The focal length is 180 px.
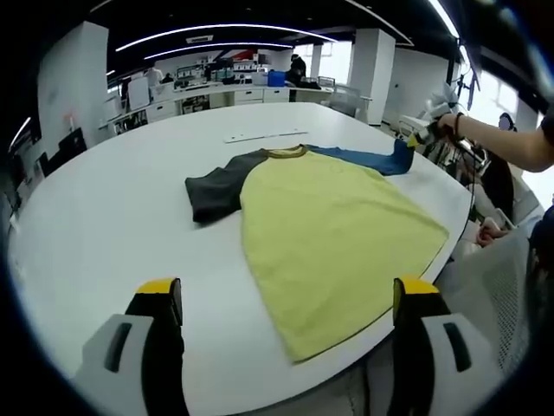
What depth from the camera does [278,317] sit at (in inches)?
6.65

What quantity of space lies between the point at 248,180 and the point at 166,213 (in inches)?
6.44

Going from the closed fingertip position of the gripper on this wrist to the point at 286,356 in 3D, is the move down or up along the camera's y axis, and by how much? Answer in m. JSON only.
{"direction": "down", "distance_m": 0.102}

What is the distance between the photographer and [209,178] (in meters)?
0.337

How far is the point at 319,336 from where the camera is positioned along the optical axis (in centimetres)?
15.2

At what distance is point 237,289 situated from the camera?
192 mm

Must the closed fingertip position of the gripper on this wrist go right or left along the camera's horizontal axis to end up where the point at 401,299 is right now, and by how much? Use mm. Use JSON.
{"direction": "right", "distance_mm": 65}

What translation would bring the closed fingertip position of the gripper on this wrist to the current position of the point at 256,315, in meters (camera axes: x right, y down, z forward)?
(-0.028, 0.068, 0.047)

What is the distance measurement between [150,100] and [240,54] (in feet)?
15.490

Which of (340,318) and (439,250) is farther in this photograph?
(439,250)

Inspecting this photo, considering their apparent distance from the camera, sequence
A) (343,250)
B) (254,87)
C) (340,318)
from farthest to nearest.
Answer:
(254,87) > (343,250) > (340,318)

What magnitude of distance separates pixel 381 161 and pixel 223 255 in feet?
1.555

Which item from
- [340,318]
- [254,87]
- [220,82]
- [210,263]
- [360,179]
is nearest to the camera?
[340,318]

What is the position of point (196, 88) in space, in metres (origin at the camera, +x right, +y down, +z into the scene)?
(-2.064, -2.710, 3.278)

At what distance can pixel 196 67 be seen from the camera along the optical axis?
4212 millimetres

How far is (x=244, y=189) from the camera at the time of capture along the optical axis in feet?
1.023

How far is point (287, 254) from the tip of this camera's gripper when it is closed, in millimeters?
108

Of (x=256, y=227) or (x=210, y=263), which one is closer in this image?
(x=210, y=263)

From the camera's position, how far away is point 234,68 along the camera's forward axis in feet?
13.909

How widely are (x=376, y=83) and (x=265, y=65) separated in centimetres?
300.3

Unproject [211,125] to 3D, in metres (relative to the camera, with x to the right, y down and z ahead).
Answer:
(-0.298, -0.322, 0.648)

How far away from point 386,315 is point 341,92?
124.99 inches

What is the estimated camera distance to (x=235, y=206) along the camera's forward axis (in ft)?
0.952

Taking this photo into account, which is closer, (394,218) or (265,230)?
(265,230)

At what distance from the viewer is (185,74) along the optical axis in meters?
4.234

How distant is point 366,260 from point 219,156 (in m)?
0.402

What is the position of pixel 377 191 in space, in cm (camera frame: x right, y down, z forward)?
(19.7, -2.8, 35.4)
